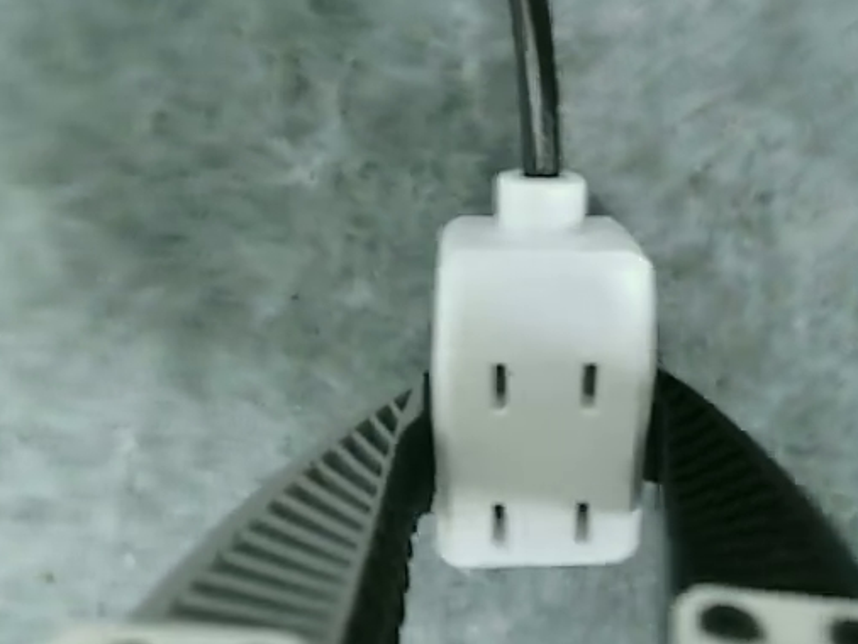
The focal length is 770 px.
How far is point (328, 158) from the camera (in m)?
0.120
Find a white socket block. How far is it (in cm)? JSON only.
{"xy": [545, 305], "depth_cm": 10.7}
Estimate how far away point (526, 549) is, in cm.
12.6
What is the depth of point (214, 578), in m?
0.083
